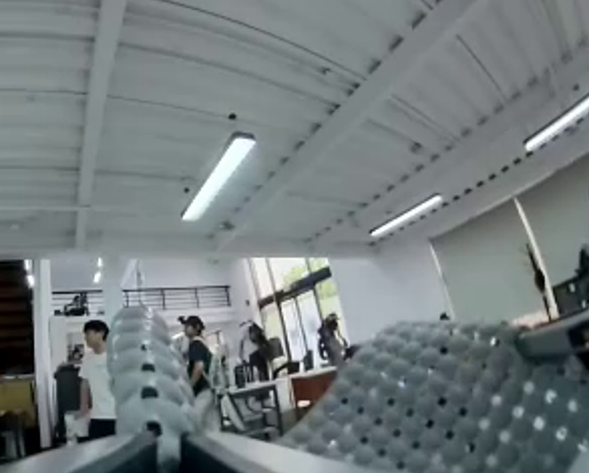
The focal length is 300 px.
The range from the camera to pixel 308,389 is 3963 millimeters.
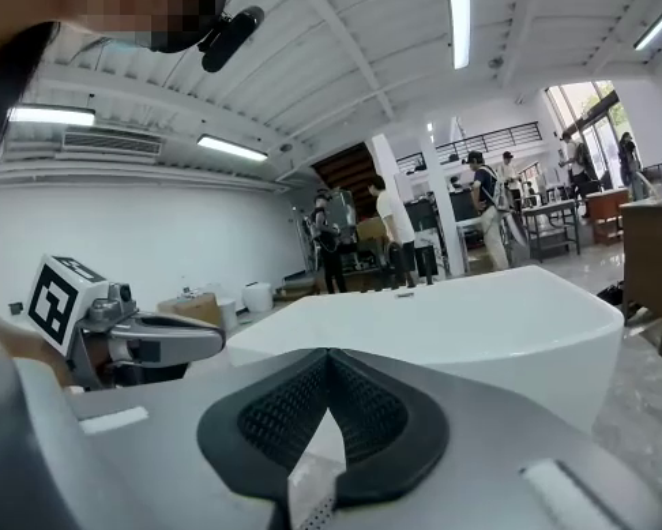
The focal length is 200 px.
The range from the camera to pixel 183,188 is 2921 millimeters.
